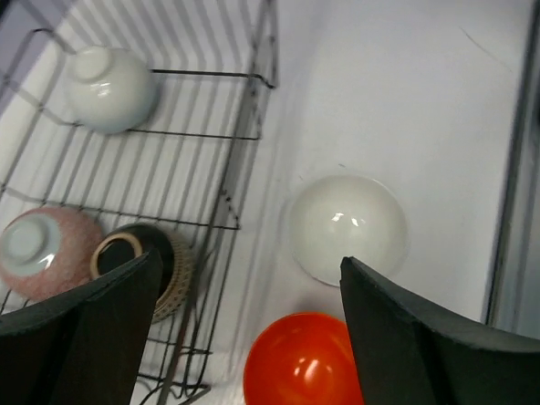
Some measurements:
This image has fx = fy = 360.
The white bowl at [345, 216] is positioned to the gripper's right.
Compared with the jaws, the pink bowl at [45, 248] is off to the left.
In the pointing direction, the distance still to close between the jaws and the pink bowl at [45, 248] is 13 centimeters.
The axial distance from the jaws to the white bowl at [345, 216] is 19 centimeters.
